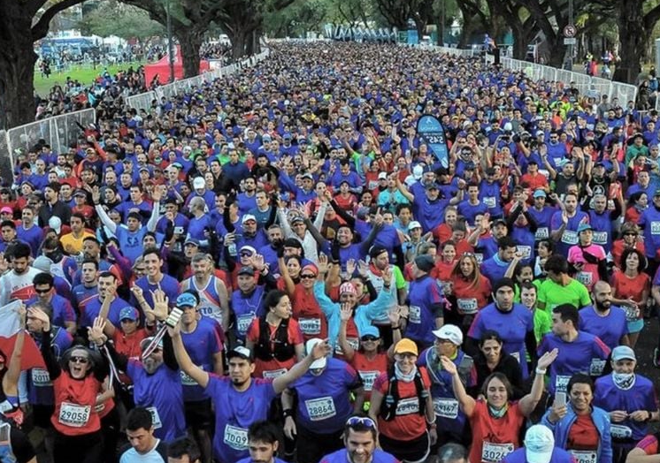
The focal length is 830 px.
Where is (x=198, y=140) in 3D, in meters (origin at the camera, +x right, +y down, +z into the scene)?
(-2.70, -1.86, 17.07)

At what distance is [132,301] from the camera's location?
844 centimetres

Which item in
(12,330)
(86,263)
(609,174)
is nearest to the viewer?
(12,330)

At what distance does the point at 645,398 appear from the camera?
5.53m

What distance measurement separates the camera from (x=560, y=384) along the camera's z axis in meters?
6.21

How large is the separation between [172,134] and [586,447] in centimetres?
1663

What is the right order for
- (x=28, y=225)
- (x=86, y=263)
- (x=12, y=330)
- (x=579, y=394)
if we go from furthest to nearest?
(x=28, y=225) → (x=86, y=263) → (x=12, y=330) → (x=579, y=394)

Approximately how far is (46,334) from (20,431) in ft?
3.67

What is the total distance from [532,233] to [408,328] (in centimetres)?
284

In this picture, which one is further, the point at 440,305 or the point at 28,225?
the point at 28,225

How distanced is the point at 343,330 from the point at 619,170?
840 centimetres

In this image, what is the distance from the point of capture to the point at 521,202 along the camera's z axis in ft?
32.1

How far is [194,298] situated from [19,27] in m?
16.2

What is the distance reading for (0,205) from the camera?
1222 centimetres

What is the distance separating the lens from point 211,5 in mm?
40737

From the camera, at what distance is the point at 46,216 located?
11151 mm

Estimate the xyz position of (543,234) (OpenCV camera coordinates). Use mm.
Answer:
(2568, 37, 9895)

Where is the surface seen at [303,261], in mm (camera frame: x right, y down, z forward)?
(-267, 303, 8217)

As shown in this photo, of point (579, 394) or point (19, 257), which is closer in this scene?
point (579, 394)

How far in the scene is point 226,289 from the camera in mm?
7738

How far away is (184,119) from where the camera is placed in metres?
22.7

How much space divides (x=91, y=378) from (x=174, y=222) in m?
4.58

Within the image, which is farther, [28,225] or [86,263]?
[28,225]
